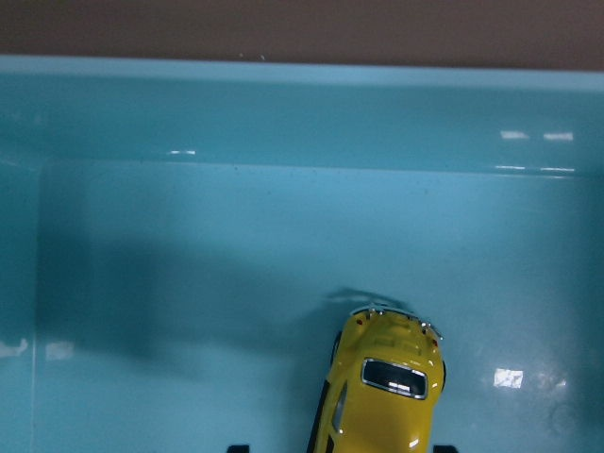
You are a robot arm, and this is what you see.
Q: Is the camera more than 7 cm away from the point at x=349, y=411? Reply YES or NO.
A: YES.
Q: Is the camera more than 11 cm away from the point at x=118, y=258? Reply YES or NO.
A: YES.
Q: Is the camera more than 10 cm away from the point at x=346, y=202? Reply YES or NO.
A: YES.
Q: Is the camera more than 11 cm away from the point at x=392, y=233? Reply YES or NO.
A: YES.
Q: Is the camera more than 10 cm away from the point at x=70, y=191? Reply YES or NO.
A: YES.
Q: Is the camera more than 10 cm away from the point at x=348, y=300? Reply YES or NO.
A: YES.
